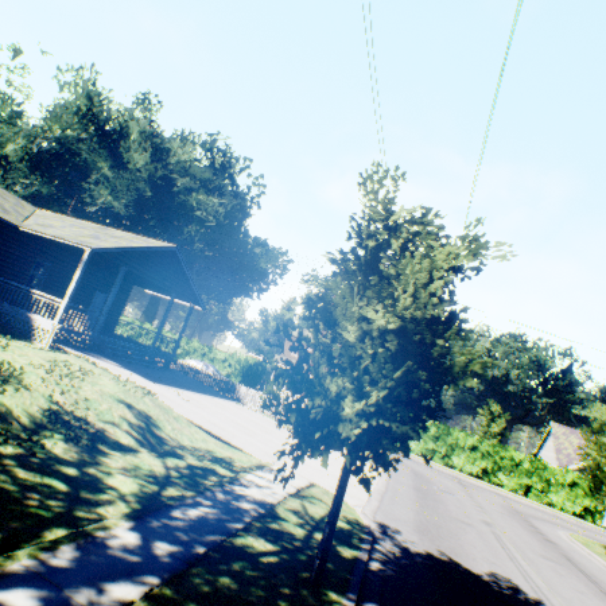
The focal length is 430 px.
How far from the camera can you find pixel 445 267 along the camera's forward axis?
6.64 meters

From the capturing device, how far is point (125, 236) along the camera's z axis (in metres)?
22.1

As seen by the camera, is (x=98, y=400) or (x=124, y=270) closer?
(x=98, y=400)

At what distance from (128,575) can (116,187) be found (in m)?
70.7

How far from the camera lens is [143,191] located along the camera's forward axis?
6569 cm

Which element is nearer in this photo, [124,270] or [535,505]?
[124,270]

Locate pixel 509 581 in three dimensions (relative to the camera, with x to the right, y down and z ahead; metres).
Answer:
(4.96, 6.74, 11.56)

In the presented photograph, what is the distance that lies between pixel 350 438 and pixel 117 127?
79937mm

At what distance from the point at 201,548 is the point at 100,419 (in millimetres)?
5221

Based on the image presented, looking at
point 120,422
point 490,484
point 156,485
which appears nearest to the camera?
point 156,485

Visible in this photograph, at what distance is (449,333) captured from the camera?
630 cm

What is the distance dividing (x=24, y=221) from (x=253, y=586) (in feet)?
67.0

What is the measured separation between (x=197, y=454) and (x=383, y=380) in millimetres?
7655

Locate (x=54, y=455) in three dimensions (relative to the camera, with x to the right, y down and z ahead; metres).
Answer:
(-4.58, 2.79, 7.70)

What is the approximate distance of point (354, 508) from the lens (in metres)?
12.4

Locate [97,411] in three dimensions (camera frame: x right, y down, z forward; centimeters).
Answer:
(-519, 270, 1058)

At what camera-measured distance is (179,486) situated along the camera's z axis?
8.97 meters

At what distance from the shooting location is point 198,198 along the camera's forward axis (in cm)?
6505

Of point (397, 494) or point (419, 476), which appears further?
point (419, 476)

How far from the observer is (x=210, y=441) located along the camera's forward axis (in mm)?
14279

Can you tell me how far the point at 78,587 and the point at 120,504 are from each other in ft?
8.72

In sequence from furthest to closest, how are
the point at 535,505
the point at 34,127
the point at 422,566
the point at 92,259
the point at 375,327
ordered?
the point at 34,127
the point at 535,505
the point at 92,259
the point at 422,566
the point at 375,327

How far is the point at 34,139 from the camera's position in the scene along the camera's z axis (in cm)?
6043
